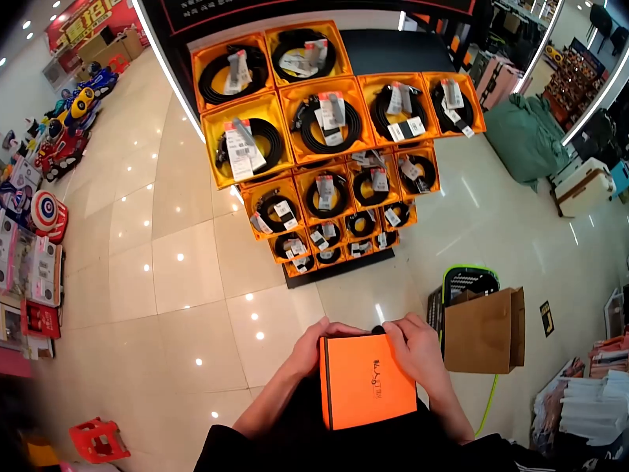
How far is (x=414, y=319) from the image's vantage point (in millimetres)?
356

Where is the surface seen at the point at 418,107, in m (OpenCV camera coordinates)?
(0.213, -0.266, 0.417)

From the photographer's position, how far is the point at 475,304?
68.8cm

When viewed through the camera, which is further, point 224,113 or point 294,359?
point 224,113

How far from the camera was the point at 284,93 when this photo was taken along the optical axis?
387mm

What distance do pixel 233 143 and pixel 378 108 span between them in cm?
28.0

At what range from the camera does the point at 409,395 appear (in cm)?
30.1

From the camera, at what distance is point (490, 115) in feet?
5.004

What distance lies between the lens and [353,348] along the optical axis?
328mm

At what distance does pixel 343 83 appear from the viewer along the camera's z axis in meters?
0.395

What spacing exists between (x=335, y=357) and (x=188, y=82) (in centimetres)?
54.1

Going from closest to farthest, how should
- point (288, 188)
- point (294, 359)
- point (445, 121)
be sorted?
point (294, 359)
point (445, 121)
point (288, 188)

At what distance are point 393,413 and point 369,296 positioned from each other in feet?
3.361

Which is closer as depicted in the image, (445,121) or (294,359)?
(294,359)

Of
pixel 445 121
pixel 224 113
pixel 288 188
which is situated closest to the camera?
pixel 224 113

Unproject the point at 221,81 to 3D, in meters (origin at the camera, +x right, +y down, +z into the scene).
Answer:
(-0.192, -0.313, 0.392)

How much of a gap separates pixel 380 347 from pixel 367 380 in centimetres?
5.7

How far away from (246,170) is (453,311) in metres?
0.891

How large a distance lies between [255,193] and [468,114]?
0.594 metres

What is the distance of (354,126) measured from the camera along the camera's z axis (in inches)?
16.54

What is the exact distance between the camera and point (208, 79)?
0.359m

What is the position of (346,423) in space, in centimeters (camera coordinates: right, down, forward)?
(4.4, 27.2, 27.1)
